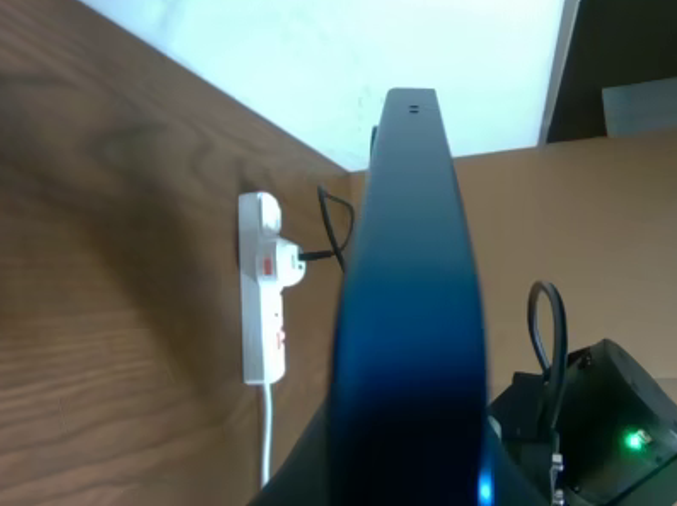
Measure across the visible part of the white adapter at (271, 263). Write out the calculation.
Physical span ≈ 20.3 cm
Edges: (271, 196), (271, 382)
Span in the image = 382 − 196 = 186 px
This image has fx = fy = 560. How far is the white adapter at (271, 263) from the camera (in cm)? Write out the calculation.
Depth = focal length × physical span / span in the image = 560 × 20.3 / 186 = 61.1 cm
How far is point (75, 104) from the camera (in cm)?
38.5
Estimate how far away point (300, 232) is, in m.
0.798
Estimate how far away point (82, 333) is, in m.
0.368
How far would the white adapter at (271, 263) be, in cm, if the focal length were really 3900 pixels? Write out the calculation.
Depth = focal length × physical span / span in the image = 3900 × 20.3 / 186 = 425.6 cm
